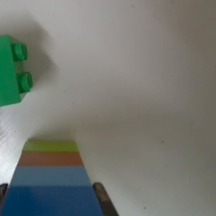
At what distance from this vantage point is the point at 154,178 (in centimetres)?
16.2

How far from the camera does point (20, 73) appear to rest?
0.111m

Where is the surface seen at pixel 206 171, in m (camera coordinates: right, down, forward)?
(0.058, 0.036, 0.171)

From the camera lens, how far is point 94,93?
141 millimetres

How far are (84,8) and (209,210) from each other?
0.473ft

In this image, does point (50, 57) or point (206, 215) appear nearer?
point (50, 57)

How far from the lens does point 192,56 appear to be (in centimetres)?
15.5

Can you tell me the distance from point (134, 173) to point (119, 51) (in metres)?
0.072

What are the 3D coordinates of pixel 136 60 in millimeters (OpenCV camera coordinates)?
(16, -28, 145)

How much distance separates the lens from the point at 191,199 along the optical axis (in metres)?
0.171

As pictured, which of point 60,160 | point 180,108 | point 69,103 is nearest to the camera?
point 60,160

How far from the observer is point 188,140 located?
0.164 meters

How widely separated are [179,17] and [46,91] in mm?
93

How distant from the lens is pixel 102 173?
0.151 metres

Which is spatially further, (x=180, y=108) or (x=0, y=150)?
(x=180, y=108)

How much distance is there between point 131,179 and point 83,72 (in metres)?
0.070

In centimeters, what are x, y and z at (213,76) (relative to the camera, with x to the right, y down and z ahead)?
(6.3, -2.0, 16.2)

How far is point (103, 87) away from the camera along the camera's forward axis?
0.466ft

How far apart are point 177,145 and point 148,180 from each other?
0.027 metres

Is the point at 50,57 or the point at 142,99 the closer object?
the point at 50,57

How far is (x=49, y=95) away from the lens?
0.436 feet

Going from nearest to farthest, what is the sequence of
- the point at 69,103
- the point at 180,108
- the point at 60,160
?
the point at 60,160 < the point at 69,103 < the point at 180,108

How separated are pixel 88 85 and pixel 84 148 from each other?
0.037 meters
